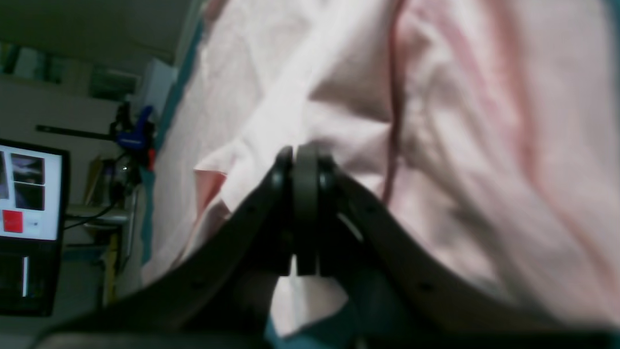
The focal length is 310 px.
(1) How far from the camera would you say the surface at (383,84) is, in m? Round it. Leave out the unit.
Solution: 0.14
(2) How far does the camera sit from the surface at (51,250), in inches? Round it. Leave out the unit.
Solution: 29
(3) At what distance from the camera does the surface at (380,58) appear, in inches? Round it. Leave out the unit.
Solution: 5
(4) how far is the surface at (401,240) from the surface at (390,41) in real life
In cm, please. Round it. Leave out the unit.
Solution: 10
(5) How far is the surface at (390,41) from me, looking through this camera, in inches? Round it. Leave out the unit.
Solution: 5
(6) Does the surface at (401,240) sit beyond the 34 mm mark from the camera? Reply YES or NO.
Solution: YES
